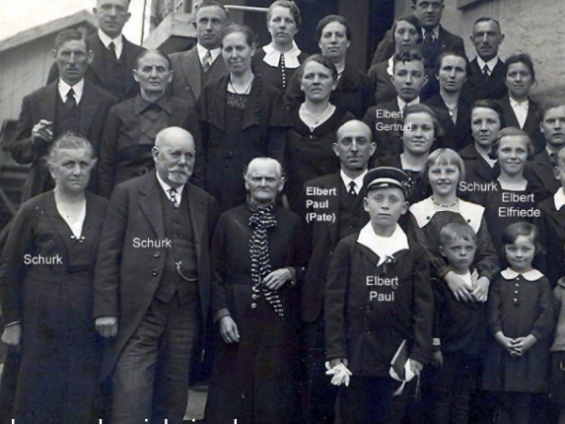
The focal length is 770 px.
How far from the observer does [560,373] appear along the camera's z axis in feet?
10.9

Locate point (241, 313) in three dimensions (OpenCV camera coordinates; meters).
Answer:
(-0.18, 0.45, 3.43)

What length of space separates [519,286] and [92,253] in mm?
1863

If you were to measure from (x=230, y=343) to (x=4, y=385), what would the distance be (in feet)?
3.24

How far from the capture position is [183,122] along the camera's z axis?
3.81 m

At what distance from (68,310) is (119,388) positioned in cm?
39

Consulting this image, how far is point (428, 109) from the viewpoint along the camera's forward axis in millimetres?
3751

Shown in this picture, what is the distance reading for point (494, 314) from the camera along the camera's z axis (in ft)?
11.1

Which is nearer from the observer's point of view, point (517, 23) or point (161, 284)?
point (161, 284)

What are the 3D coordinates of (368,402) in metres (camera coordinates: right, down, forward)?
(0.36, 0.81, 3.28)

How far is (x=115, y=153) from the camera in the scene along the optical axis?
381 cm

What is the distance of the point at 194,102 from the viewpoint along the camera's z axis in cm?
403

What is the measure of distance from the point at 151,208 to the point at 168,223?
95 mm

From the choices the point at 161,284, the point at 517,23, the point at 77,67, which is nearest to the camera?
the point at 161,284

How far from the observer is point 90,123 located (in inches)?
154

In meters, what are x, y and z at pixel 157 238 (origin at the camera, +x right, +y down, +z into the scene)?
(-0.53, 0.11, 3.33)

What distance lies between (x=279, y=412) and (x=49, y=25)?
293 cm

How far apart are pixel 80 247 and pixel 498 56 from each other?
2986 mm

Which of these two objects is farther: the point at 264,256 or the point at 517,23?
the point at 517,23

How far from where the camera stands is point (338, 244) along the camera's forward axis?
331 centimetres

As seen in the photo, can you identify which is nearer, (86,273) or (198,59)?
(86,273)

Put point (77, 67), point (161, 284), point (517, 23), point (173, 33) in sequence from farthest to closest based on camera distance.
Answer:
point (173, 33) → point (517, 23) → point (77, 67) → point (161, 284)

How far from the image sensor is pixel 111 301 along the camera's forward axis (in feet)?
10.7
